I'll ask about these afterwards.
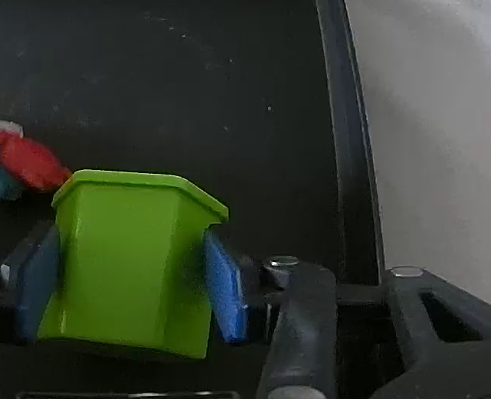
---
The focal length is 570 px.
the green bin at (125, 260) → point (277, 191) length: 98 mm
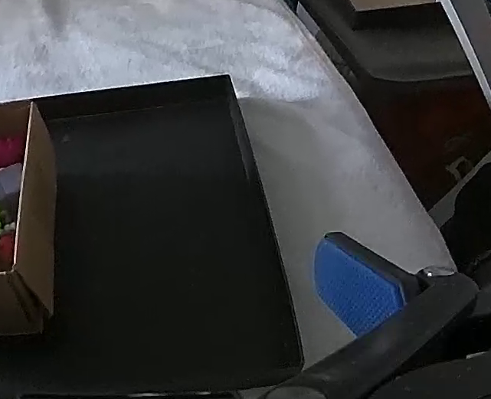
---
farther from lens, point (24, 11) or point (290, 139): Point (24, 11)
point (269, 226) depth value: 503 mm
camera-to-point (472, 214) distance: 845 mm
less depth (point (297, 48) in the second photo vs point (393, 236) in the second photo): Point (393, 236) in the second photo
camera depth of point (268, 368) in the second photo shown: 446 mm
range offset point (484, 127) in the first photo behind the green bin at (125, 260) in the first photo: 101 mm
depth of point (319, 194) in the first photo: 215 mm
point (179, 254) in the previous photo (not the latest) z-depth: 131 mm
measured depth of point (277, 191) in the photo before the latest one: 215 mm
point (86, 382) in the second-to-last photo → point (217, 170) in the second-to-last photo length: 93 mm
